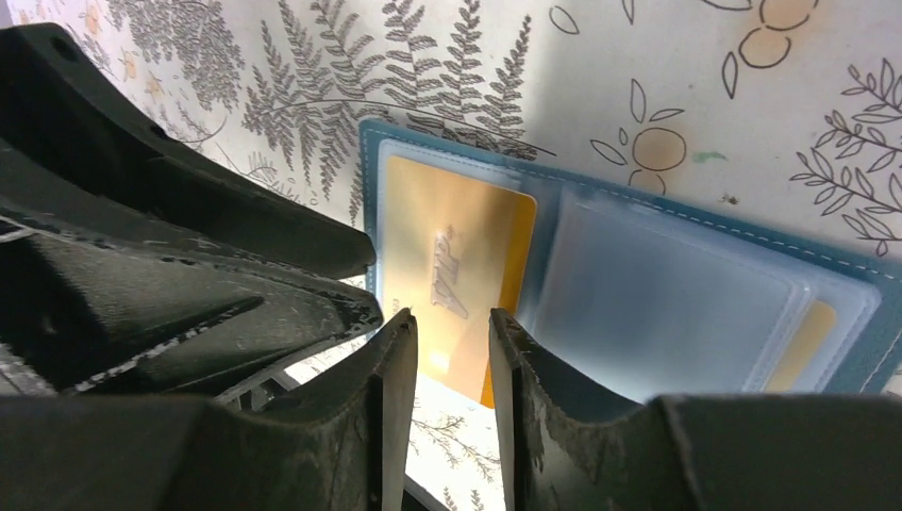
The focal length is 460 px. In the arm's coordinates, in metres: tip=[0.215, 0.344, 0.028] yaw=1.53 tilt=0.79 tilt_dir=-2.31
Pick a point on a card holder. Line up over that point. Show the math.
Card holder: at (684, 300)
Spot straight below the gripper: (471, 305)
Gap right in the image: about 0.063 m
Gap up in the image: about 0.020 m
Image right, in the arm's axes = (cos(yaw), sin(yaw)) = (cos(1.53), sin(1.53)) = (0.041, 0.999)
Image up, in the arm's axes = (-sin(yaw), cos(yaw)) = (-0.999, 0.041)
Move = gap right * image right + gap up * image up = 0.063 * (0.041, 0.999) + 0.020 * (-0.999, 0.041) = (-0.017, 0.064) m
Target = tip + move = (0.215, 0.344) + (-0.017, 0.064) = (0.198, 0.408) m
Length of the move = sqrt((-0.017)^2 + 0.064^2) = 0.066 m
Lined up already (within 0.02 m)? 0.066 >= 0.02, so no
